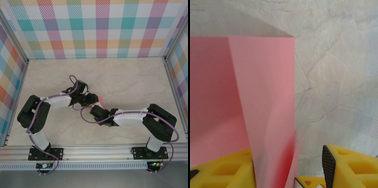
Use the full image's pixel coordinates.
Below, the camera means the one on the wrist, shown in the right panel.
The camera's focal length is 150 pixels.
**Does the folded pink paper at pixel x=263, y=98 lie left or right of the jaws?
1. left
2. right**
1. left

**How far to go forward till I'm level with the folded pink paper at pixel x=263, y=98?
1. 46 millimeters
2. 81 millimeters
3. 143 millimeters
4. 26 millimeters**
1. 46 millimeters

